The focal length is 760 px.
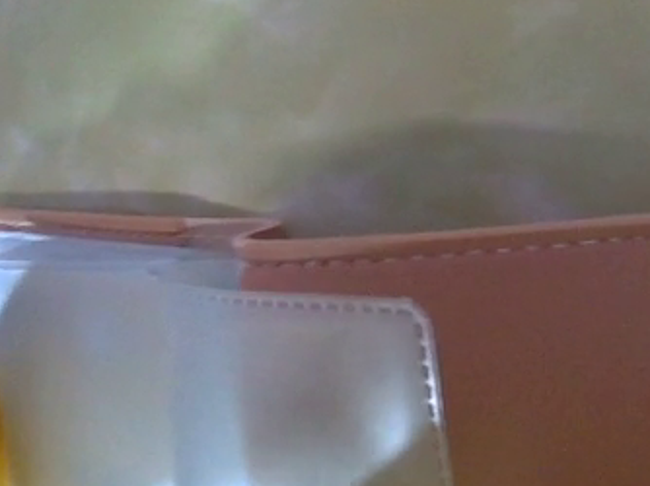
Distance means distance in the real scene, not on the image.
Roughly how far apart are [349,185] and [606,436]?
0.166 ft

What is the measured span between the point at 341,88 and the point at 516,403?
52 mm

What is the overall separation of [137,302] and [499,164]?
0.208 feet

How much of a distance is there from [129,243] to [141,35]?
3.5cm

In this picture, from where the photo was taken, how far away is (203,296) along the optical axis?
114 millimetres

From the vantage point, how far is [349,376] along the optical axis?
9.8cm

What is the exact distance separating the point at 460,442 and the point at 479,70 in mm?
48

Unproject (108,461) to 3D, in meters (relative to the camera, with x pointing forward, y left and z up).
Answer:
(0.137, 0.039, -0.039)

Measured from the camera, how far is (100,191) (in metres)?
0.143

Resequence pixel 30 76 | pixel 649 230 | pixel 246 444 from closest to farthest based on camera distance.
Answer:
pixel 649 230
pixel 246 444
pixel 30 76

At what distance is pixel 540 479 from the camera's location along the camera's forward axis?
9.0 centimetres

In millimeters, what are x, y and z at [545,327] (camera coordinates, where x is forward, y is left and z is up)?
(88, -26, -10)

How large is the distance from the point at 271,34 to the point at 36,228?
63 millimetres

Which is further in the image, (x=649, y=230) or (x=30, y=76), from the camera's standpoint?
(x=30, y=76)

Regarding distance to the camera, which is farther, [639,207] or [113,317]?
[113,317]

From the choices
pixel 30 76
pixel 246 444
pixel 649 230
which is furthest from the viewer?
pixel 30 76

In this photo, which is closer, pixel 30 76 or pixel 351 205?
pixel 351 205

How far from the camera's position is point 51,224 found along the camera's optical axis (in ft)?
0.488

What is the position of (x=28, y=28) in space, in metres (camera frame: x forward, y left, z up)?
(0.150, 0.055, 0.040)

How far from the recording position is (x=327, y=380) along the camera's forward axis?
10.0cm

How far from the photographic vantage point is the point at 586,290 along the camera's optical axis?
0.284 feet

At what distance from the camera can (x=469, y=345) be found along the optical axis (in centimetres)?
9.0

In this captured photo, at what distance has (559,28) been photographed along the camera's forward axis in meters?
0.093
